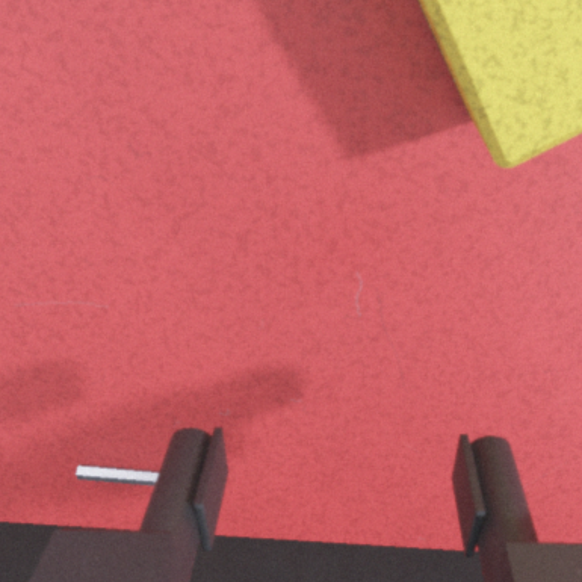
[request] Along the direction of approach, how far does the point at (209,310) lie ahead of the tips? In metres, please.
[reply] Roughly 0.050 m ahead of the tips.
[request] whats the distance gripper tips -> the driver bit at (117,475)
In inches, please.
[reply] It measures 4.5 in.
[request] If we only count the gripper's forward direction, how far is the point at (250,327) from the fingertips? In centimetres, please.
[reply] 5.0 cm along the approach axis.
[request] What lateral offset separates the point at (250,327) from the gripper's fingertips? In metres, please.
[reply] Best guess: 0.028 m left.
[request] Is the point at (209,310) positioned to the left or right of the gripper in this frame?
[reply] My answer: left.
